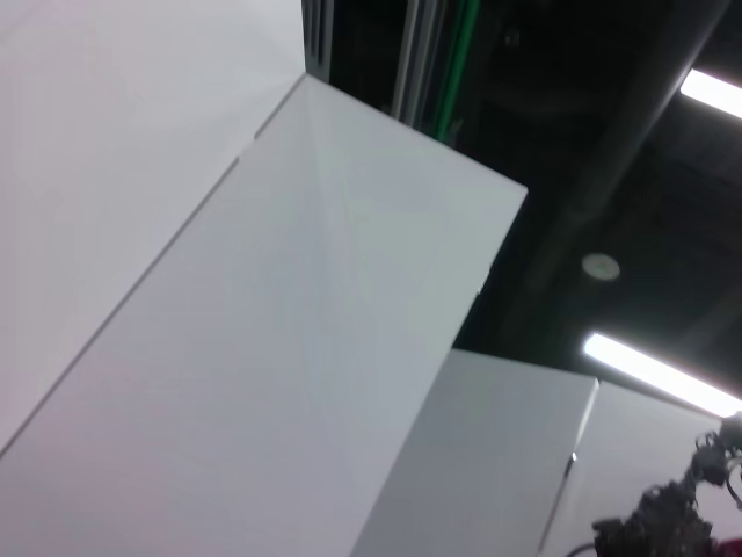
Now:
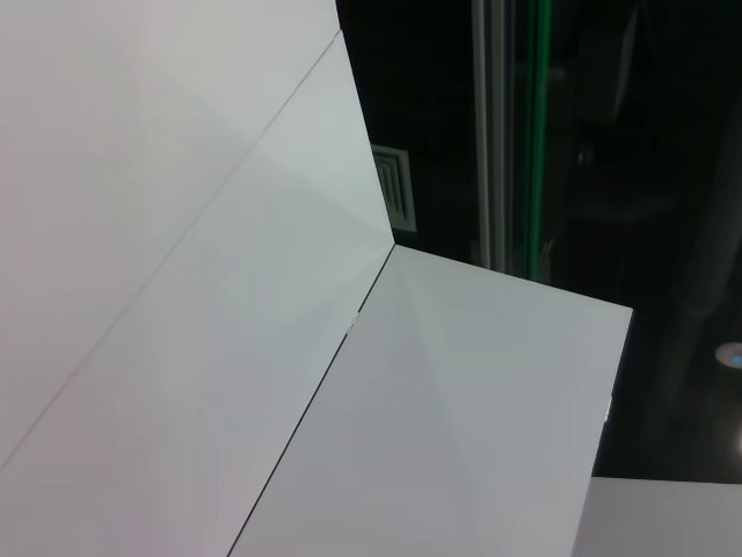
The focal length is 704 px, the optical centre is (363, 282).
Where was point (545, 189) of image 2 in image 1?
[467, 65]
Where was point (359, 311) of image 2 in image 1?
[256, 137]
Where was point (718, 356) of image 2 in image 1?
[584, 265]
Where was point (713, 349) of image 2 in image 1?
[581, 257]
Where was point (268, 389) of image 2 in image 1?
[141, 196]
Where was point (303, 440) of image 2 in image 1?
[172, 258]
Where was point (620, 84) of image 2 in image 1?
out of view
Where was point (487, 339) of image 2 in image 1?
[382, 192]
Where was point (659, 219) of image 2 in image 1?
[566, 120]
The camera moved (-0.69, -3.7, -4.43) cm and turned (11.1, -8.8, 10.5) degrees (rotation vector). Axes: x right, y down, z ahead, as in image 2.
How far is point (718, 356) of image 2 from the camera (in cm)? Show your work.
Match in image 1: (584, 265)
Lens distortion: small
With the camera's turn undone = (584, 265) rotated by (-11.1, 8.8, -10.5) degrees = (718, 352)
Parallax in y = 352 - 356 = -4 px, too small to triangulate
Depth by eye ~ 361.1 cm
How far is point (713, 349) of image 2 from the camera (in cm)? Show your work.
Match in image 1: (581, 257)
Lens distortion: small
With the camera's turn undone = (581, 257) rotated by (-11.1, 8.8, -10.5) degrees = (712, 344)
Parallax in y = 344 - 349 = -5 px, too small to triangulate
Depth by eye ~ 354.5 cm
